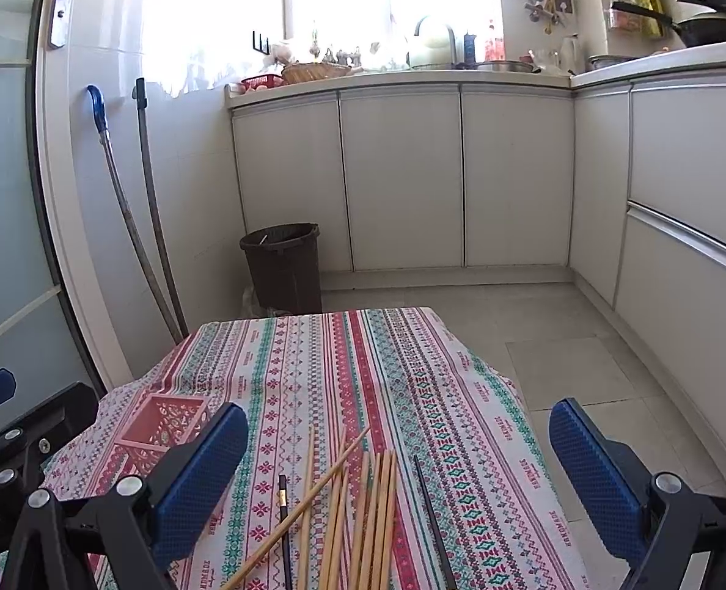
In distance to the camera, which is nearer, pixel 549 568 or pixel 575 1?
pixel 549 568

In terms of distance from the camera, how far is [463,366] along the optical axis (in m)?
0.497

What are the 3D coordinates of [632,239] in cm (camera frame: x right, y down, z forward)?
(68.7, -15.0, 78.3)

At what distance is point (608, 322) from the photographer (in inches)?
40.30

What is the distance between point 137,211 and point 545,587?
982mm

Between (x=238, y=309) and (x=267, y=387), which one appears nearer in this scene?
(x=267, y=387)

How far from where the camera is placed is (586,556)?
1.312 ft

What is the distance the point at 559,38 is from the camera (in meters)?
1.300

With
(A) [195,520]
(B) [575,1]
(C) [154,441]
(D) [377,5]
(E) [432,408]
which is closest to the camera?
(A) [195,520]

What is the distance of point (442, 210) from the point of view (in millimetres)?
1248

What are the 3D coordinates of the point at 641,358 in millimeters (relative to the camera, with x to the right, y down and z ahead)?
(739, 170, 798)

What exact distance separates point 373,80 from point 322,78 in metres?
0.233

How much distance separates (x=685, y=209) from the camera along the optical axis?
0.543m

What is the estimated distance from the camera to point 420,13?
1.462 m

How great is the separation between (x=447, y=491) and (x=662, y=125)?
33.19 inches

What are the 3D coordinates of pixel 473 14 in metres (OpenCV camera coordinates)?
(0.499, -1.374, 1.404)

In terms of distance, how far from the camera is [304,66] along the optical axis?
1.198m

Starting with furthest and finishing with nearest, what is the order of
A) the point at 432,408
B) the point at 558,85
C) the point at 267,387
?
the point at 558,85
the point at 267,387
the point at 432,408

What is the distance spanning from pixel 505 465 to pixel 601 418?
20.31 inches

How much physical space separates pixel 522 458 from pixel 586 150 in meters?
1.066

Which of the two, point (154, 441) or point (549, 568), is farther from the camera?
point (154, 441)

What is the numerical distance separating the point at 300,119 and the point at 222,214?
415 mm

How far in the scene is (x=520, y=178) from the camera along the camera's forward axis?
3.795ft
